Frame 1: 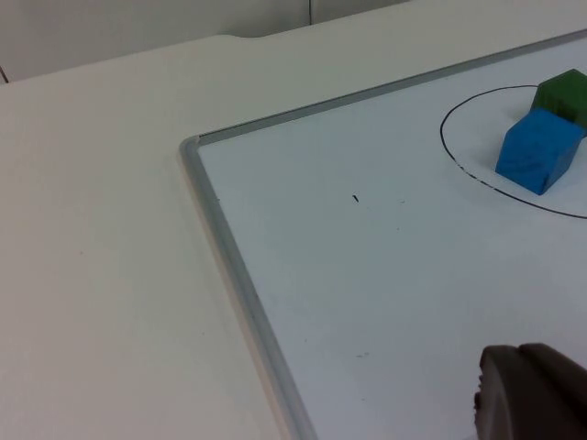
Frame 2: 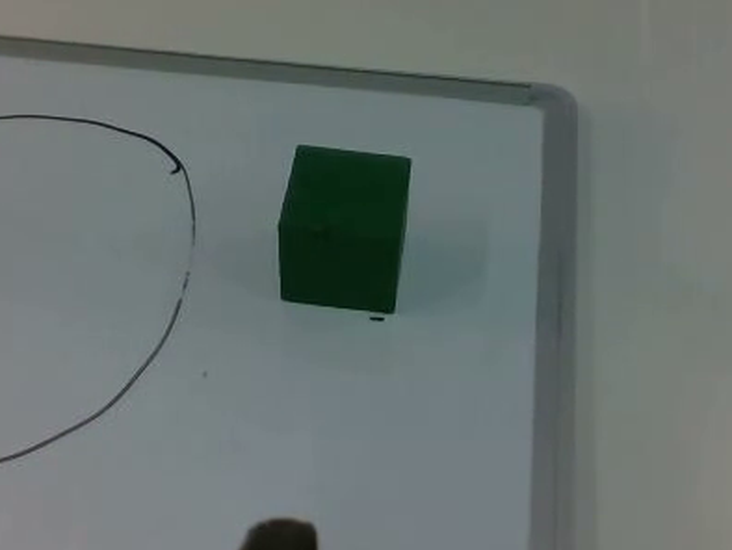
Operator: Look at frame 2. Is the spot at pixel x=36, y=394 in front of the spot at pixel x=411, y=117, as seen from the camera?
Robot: yes
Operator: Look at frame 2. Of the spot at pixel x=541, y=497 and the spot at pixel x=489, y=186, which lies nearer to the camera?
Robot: the spot at pixel x=541, y=497
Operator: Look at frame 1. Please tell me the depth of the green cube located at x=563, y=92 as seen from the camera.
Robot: 21.2 in
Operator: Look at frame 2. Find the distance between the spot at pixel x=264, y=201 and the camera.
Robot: 20.7 in
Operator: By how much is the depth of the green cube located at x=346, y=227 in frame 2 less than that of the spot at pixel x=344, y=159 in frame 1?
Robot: 4.6 in
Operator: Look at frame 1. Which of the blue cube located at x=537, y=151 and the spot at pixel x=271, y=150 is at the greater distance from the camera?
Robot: the spot at pixel x=271, y=150
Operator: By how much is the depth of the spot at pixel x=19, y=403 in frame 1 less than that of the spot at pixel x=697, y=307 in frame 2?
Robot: 3.3 in
